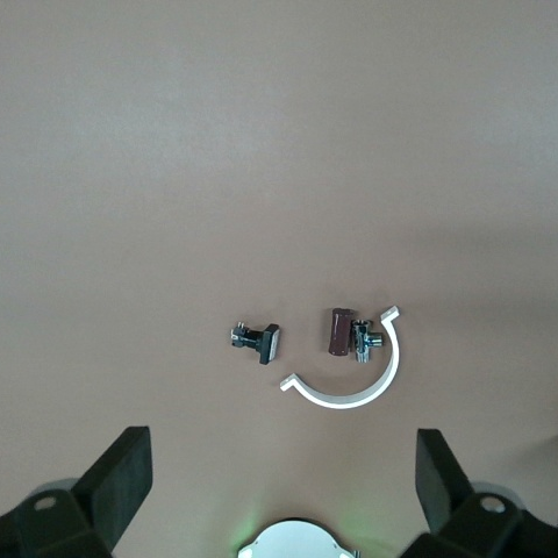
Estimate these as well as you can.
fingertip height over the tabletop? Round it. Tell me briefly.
The fingertips are 46 cm off the tabletop.
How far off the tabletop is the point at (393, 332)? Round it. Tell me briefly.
The point at (393, 332) is 2 cm above the tabletop.
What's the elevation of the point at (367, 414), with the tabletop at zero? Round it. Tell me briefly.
The point at (367, 414) is 0 cm above the tabletop.
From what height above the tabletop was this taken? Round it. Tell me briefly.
The lens's height over the tabletop is 61 cm.
